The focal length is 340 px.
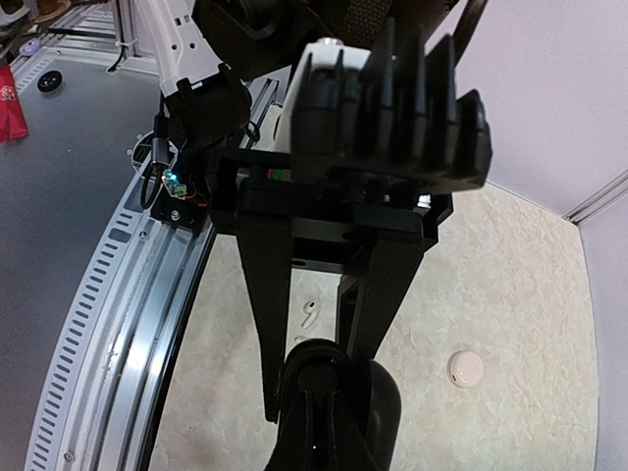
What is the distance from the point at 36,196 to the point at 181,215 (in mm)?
223

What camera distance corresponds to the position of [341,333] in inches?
5.57

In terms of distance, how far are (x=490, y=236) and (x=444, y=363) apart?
23.5 centimetres

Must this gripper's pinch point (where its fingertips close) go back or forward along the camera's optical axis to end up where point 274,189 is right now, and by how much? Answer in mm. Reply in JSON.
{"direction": "forward", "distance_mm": 26}

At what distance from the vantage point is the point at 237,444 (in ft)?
0.960

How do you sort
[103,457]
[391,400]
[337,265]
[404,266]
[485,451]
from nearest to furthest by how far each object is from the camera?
[391,400]
[404,266]
[337,265]
[103,457]
[485,451]

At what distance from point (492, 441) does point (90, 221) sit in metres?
0.598

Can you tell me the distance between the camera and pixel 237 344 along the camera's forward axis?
0.342m

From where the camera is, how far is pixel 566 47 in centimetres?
34.6

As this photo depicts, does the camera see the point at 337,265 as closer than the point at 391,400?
No

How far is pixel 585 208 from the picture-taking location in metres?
0.602

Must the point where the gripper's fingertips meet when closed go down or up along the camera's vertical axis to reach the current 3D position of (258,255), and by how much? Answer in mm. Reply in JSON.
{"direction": "up", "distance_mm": 45}

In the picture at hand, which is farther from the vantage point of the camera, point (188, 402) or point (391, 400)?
point (188, 402)

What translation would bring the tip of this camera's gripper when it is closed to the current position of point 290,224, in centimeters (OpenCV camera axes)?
(-1.0, -5.6, 2.4)

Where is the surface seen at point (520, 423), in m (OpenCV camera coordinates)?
(0.297, 0.274, 0.368)

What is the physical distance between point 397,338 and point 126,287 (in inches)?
12.86

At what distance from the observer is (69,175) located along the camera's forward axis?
14.63 inches

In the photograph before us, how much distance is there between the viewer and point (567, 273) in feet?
1.716

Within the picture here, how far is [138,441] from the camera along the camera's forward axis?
0.266 meters

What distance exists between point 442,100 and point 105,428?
391 mm

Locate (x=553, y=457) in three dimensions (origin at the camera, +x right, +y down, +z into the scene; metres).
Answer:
(0.374, 0.351, 0.349)

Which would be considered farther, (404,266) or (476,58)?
(476,58)

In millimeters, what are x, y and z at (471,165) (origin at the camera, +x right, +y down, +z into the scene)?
(25, -11, 50)

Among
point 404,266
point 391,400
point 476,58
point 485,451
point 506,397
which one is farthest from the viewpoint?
point 476,58

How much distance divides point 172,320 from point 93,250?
132mm

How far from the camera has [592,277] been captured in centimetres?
54.6

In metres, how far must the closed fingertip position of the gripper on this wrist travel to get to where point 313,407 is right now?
0.005
